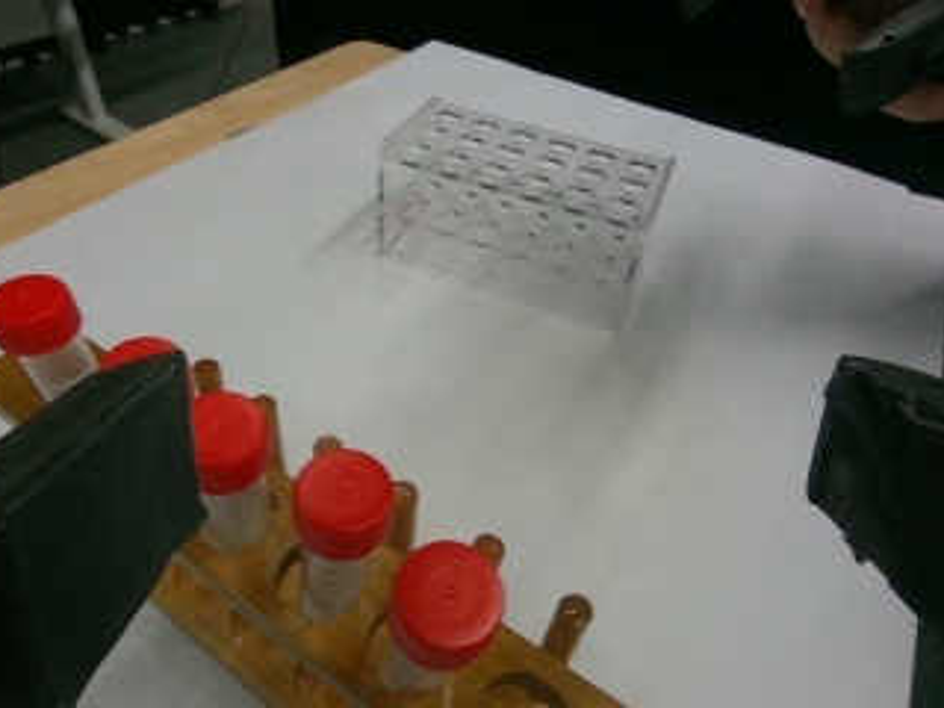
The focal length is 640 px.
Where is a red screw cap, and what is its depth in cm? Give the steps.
Pixel: (30, 317)
Edges: (12, 277), (48, 348)
Span in pixels = √((48 − 12)² + (348 − 277)²) = 80 px
True span ≈ 2.1 cm
Depth = focal length × true span ÷ span in pixels = 640 × 2.1 ÷ 80 = 16.8 cm
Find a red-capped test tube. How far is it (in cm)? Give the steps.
Pixel: (343, 488)
Edges: (299, 533), (387, 533)
Span in pixels = 387 − 299 = 88 px
True span ≈ 1.8 cm
Depth = focal length × true span ÷ span in pixels = 640 × 1.8 ÷ 88 = 13.1 cm
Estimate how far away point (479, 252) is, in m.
0.38
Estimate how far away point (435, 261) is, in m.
0.39
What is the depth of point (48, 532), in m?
0.06
